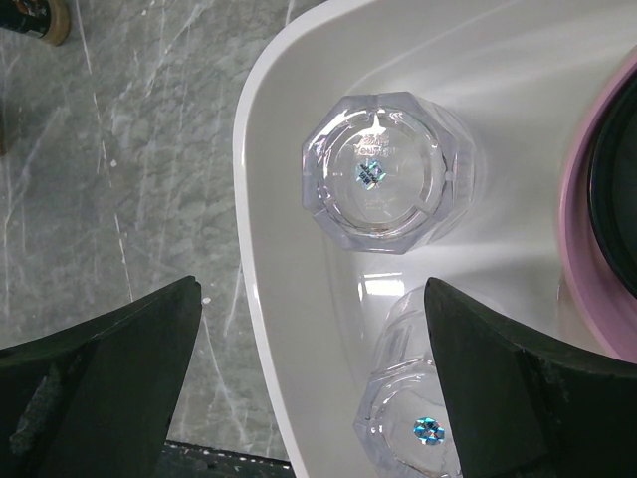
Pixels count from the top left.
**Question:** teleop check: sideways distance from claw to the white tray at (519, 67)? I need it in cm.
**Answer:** 10.5 cm to the right

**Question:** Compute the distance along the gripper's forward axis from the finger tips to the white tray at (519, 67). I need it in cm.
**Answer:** 11.8 cm

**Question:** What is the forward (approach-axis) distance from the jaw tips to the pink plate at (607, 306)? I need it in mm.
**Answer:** 10 mm

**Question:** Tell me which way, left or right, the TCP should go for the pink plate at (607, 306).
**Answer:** Right

